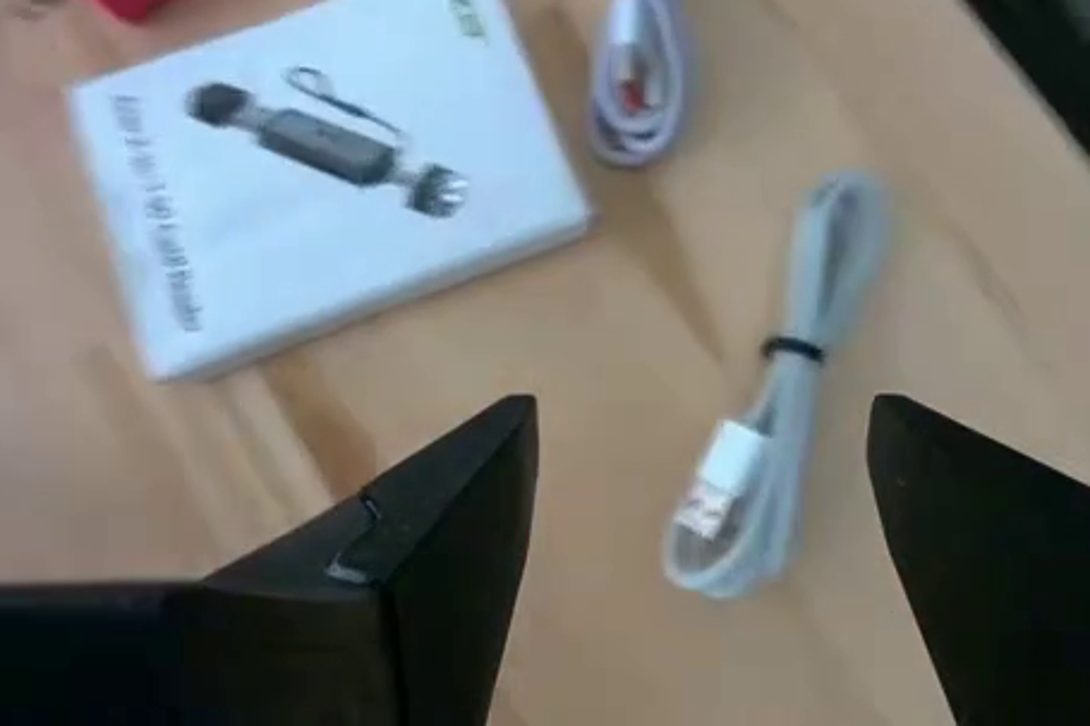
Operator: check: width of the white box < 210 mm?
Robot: yes
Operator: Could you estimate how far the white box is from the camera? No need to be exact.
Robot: 203 mm
